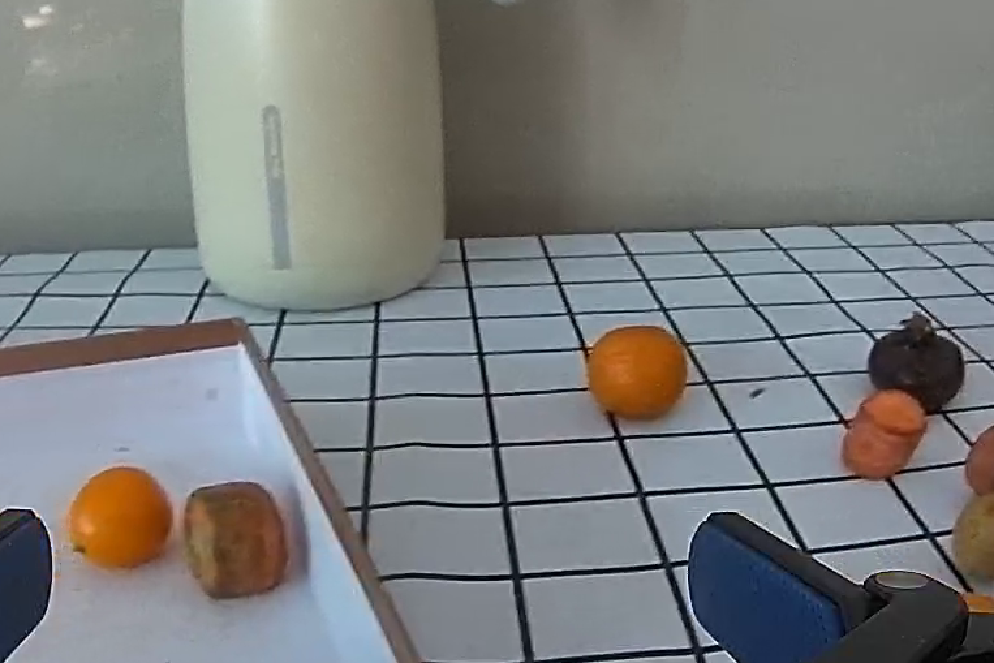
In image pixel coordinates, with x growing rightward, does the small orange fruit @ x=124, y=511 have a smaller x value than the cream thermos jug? yes
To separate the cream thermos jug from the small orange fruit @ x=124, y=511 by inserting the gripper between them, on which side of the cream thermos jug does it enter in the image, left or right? left
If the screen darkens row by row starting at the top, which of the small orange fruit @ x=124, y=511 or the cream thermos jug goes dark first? the cream thermos jug
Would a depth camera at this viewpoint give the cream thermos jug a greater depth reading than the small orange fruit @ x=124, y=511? yes
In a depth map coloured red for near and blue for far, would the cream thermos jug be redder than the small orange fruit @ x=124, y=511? no
